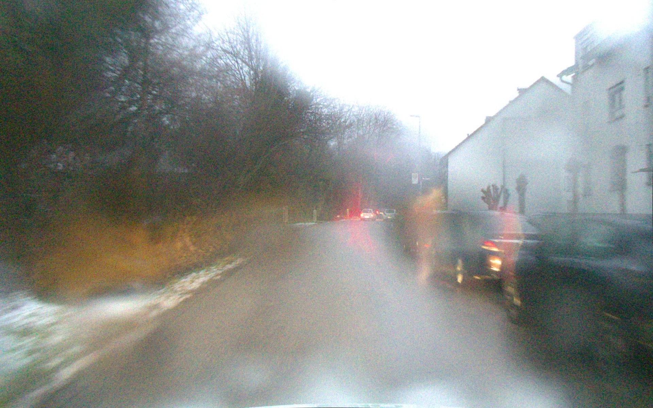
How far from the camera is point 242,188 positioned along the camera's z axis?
25.3m

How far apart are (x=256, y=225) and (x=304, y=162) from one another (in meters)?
18.9

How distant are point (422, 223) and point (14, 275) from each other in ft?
36.1

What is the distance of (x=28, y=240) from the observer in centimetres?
864

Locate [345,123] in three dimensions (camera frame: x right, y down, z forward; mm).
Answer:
(607, -3244, 24382)

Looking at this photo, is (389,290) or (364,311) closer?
(364,311)

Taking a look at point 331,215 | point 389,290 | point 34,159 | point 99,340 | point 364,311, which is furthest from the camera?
point 331,215

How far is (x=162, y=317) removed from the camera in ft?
23.9

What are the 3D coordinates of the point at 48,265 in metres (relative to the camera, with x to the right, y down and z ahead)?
(-4.60, 1.00, 8.92)

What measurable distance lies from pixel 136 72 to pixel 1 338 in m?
8.80

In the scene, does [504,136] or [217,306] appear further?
[504,136]

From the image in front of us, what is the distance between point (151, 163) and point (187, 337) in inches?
352

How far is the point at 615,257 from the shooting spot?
17.0 ft

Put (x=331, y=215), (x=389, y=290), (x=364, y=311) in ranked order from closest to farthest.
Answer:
(x=364, y=311)
(x=389, y=290)
(x=331, y=215)

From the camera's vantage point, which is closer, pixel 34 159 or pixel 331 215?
pixel 34 159

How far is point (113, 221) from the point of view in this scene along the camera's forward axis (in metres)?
12.2

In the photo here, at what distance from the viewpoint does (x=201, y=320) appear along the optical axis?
7.10 m

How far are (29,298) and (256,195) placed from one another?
2403 cm

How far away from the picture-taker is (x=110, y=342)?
5.78m

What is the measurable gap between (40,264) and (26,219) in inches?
30.6

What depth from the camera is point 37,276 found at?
8.64m

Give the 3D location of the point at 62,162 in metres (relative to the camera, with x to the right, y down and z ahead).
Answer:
(-4.60, -0.63, 9.37)

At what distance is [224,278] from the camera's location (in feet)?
36.8
